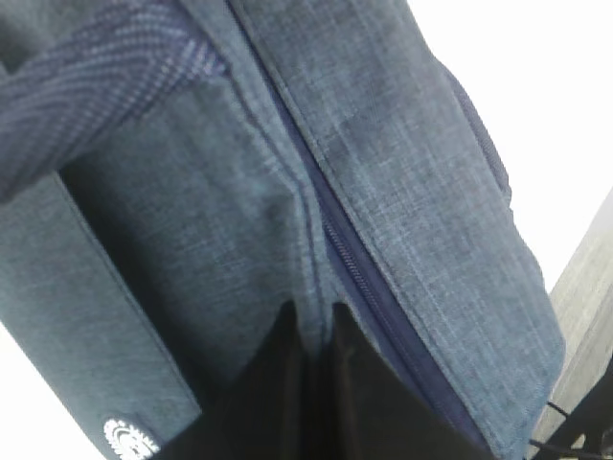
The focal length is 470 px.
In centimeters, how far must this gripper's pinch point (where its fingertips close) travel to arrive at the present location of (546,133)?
42.9

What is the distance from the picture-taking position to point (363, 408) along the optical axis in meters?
0.073

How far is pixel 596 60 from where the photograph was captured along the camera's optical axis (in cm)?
52.1

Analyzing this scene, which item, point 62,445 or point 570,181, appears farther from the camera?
point 570,181

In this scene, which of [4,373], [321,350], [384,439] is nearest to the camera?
[384,439]

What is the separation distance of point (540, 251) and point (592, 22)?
27.6 centimetres

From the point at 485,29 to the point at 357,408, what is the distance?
0.434 meters

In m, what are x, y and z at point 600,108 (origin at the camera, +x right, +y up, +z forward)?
(0.319, 0.115, 0.517)

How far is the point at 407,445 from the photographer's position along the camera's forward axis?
0.063m

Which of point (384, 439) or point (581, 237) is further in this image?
point (581, 237)

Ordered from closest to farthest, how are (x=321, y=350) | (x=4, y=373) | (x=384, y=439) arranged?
(x=384, y=439), (x=321, y=350), (x=4, y=373)

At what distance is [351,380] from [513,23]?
0.465 m

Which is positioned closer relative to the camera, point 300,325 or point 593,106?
point 300,325

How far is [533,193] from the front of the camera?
0.446 m

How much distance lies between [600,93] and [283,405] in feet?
1.882

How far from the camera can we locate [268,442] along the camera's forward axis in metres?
0.065

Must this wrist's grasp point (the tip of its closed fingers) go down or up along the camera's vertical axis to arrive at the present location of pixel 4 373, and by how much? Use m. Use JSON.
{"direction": "down", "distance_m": 0.040}

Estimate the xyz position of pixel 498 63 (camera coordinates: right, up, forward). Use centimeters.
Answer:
(17.5, 13.8, 43.4)

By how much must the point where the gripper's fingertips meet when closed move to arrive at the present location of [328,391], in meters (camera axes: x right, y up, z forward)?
(0.001, 0.002, -0.031)

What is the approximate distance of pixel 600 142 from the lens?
51.2cm

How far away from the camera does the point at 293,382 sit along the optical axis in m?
0.082

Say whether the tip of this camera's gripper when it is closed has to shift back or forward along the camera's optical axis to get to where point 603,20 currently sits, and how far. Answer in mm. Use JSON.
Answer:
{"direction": "forward", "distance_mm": 416}

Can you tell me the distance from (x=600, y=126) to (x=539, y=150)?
11.6 cm

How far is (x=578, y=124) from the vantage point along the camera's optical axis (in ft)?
1.616

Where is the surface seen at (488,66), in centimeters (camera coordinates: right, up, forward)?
(16.4, 13.3, 42.7)

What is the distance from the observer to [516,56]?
0.449m

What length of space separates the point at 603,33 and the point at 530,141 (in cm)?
20.2
